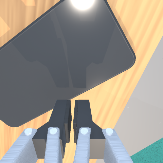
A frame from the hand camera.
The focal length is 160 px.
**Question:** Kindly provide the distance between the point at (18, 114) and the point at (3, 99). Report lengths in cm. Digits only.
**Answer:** 2.1

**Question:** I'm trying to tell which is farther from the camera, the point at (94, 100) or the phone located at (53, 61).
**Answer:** point at (94, 100)

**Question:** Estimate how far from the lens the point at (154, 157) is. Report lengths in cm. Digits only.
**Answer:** 140.2

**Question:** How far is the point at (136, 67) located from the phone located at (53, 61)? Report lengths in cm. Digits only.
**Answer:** 7.2

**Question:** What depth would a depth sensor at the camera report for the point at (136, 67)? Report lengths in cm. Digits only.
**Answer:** 14.0

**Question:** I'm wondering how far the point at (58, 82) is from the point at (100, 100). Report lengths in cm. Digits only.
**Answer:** 4.9

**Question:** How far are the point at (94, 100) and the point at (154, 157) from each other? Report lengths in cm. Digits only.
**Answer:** 154.4

